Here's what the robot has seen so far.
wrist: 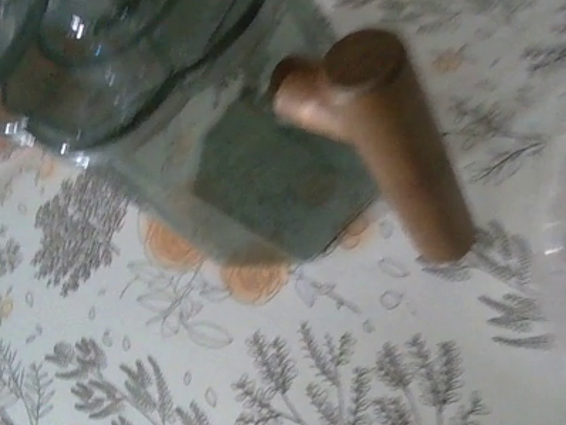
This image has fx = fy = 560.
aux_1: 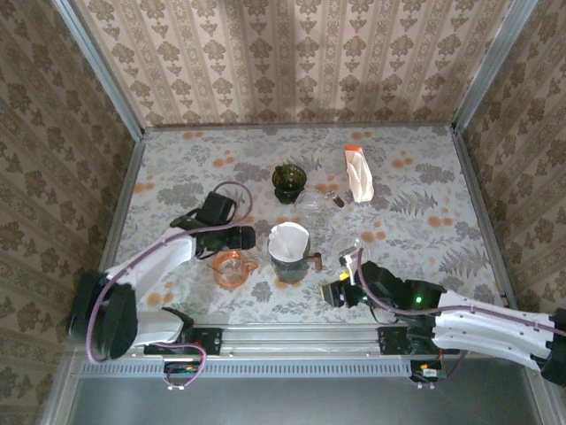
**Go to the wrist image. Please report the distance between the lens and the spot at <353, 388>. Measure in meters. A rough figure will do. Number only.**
0.18

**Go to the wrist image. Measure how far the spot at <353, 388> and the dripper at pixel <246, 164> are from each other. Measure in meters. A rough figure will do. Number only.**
0.08

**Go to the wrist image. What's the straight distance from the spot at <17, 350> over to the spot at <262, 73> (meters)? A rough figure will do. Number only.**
0.19

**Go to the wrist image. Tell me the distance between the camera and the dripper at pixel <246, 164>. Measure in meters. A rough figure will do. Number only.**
0.16

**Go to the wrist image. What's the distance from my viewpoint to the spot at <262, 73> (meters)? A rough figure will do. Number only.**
0.14

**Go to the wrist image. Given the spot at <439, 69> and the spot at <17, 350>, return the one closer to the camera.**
spot at <439, 69>

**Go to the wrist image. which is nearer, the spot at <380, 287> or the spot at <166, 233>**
spot at <380, 287>

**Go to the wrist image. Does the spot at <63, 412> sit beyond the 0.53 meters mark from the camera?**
No

